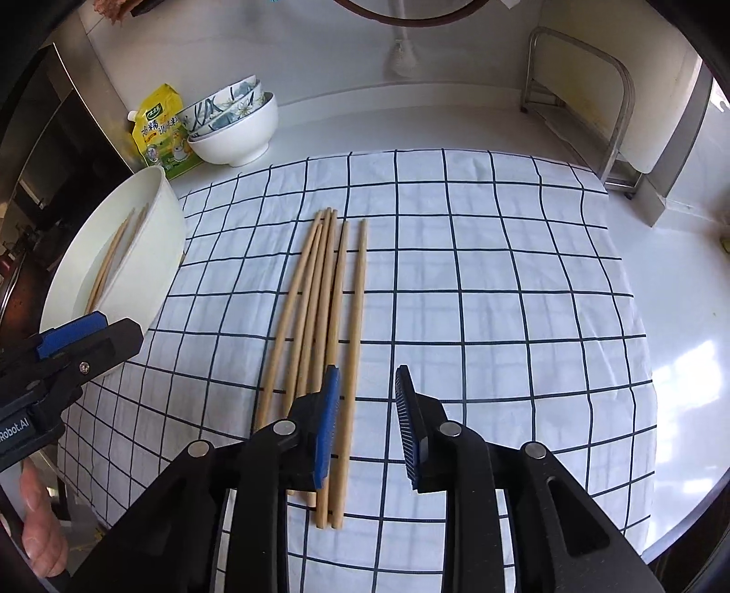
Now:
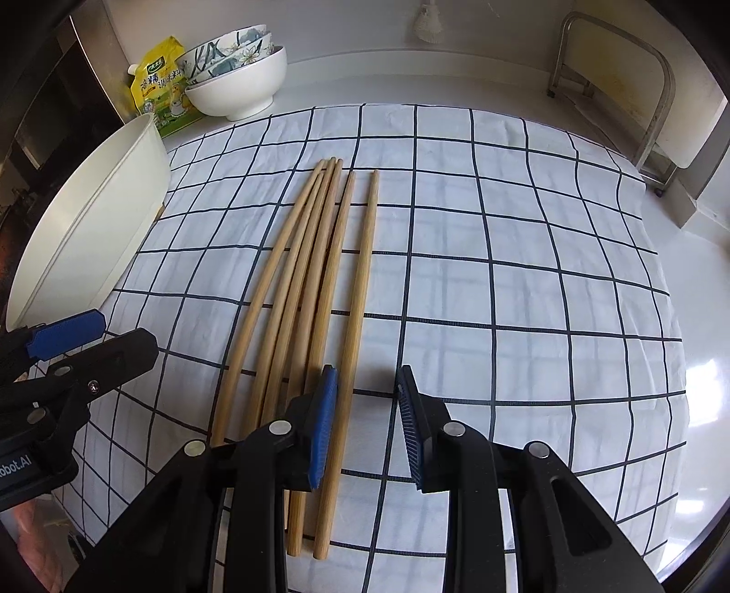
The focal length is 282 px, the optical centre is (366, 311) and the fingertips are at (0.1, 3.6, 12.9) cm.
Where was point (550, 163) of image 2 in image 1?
[516, 191]
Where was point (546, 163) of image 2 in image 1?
[512, 191]
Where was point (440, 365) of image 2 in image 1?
[422, 375]
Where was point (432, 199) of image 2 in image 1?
[412, 241]
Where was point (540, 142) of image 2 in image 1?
[505, 173]
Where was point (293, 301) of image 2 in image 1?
[309, 335]
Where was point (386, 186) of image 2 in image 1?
[373, 233]
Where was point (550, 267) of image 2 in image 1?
[511, 289]
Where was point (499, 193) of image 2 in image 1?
[469, 228]
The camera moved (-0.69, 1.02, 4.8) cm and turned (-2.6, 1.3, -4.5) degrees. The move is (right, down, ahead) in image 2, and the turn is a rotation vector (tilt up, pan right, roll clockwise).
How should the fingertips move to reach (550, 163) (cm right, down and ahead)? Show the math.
Match in image 1: (516, 191)
Lens distortion: too large to triangulate
Depth by eye ~ 17.2 cm
Right of the camera ~ 15.3 cm
Down from the camera ~ -12.3 cm
From the fingertips = (right, down, depth) - fingertips = (15.3, -12.3, 17.2) - (0.1, 3.6, 12.9) = (15.2, -15.9, 4.3) cm
Between the fingers? no
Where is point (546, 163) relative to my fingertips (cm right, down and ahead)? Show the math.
Match in image 1: (512, 191)
Lens distortion: too large to triangulate
Depth by eye ~ 17.3 cm
Right of the camera ~ 14.9 cm
Down from the camera ~ -12.3 cm
From the fingertips = (right, down, depth) - fingertips = (14.9, -12.3, 17.3) - (0.1, 3.6, 12.9) = (14.8, -15.9, 4.4) cm
Between the fingers? no
